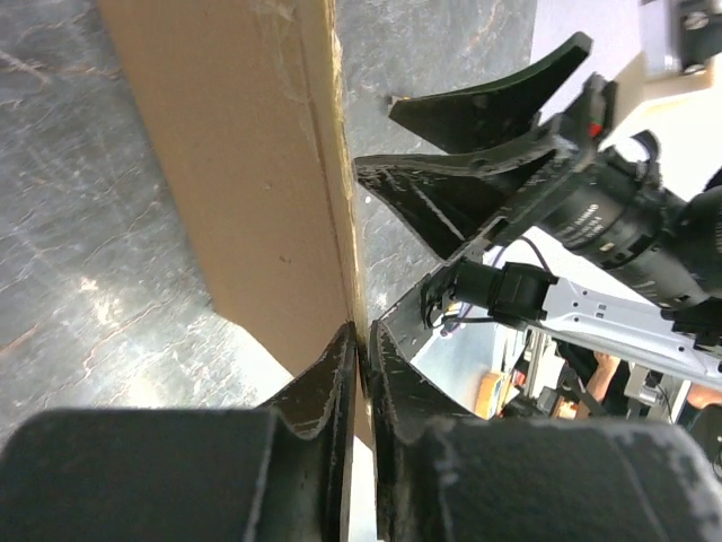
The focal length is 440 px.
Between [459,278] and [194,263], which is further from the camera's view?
[459,278]

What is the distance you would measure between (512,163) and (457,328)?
57.1 centimetres

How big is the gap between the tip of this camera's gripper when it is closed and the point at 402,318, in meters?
0.417

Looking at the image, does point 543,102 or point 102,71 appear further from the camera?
point 543,102

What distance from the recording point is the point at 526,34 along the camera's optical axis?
0.665 metres

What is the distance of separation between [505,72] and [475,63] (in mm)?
116

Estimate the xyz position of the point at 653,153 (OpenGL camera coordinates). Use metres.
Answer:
(0.153, 0.064, -0.234)

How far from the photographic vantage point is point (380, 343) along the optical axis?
121 mm

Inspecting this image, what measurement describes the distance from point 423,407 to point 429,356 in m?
0.628

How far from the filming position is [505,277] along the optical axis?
23.88 inches

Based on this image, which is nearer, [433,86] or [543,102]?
[543,102]

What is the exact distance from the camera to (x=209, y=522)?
1.39 inches

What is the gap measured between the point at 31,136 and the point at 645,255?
306 millimetres

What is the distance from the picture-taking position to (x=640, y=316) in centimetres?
50.3

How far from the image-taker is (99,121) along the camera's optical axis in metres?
0.214

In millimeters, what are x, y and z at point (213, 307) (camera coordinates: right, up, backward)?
(-107, -25, -305)

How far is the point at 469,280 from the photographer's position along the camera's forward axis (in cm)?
63.7

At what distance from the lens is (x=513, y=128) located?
28.0cm

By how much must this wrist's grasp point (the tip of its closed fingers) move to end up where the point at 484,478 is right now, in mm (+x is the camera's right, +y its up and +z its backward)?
(12, 3, 115)

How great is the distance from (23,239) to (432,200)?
0.203 metres

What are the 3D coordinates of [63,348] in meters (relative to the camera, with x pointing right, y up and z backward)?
(-0.159, -0.040, -0.229)

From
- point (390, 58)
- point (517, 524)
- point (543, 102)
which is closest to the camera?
point (517, 524)

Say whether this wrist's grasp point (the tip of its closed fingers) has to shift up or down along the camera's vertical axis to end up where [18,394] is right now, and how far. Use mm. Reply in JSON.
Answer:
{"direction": "down", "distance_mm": 41}

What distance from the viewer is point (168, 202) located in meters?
0.256

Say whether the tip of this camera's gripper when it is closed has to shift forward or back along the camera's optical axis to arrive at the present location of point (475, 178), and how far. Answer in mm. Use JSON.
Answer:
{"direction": "forward", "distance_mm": 78}

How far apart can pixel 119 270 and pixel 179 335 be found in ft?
0.211

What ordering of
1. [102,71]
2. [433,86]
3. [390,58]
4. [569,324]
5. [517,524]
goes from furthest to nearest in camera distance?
[569,324] → [433,86] → [390,58] → [102,71] → [517,524]
